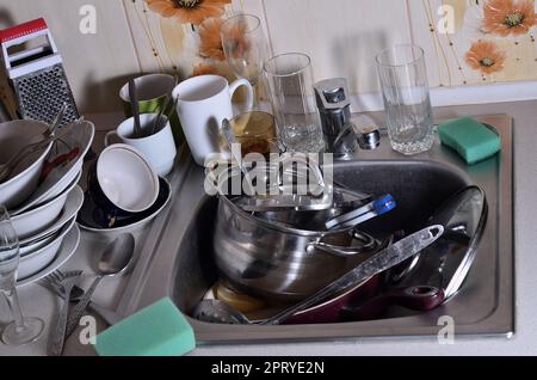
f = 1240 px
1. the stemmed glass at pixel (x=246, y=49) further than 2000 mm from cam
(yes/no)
No
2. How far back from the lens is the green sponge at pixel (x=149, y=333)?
137.8 cm
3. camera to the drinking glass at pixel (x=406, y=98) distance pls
160.5 cm
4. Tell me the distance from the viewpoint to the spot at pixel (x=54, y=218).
151.3 cm
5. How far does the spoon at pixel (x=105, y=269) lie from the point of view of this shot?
152.8 cm
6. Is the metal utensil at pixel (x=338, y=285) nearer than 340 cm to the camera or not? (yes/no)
Yes
